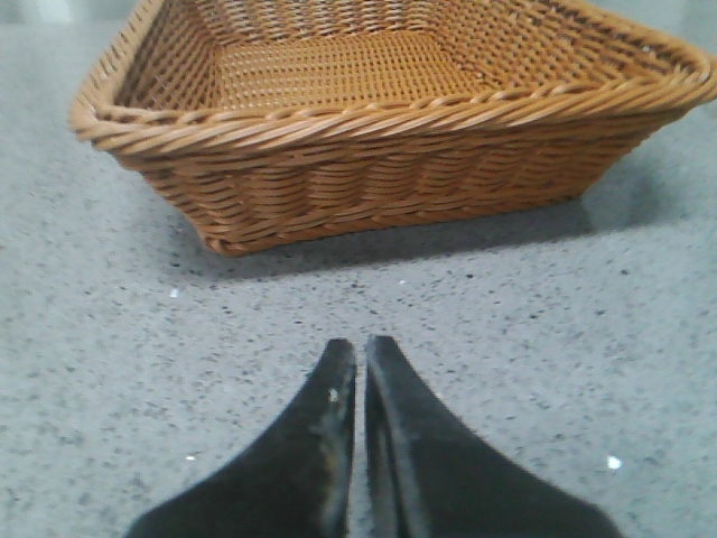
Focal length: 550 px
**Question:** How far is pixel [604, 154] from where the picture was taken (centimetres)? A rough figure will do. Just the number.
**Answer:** 22

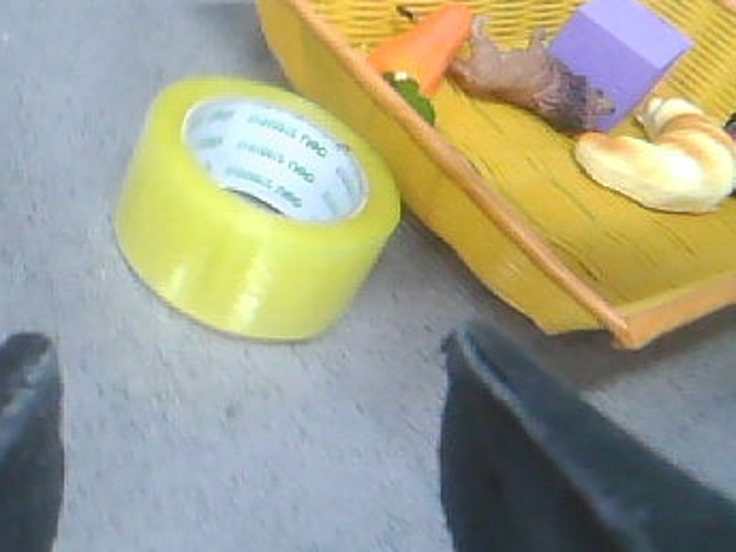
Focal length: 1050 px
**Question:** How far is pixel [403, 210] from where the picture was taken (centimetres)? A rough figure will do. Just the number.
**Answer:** 52

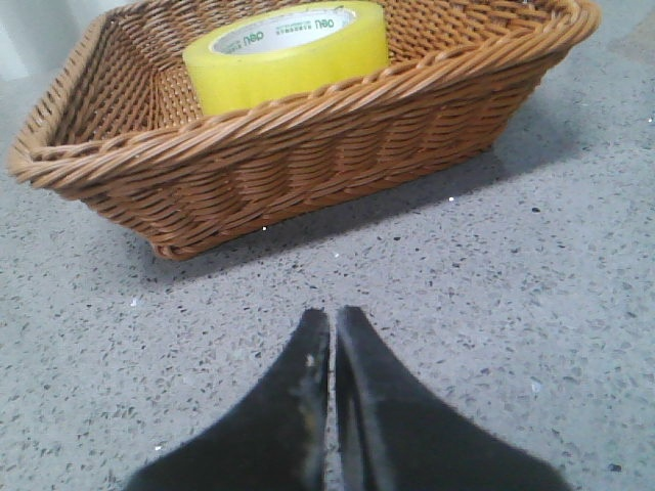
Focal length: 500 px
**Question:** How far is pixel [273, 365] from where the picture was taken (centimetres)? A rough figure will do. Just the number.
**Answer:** 8

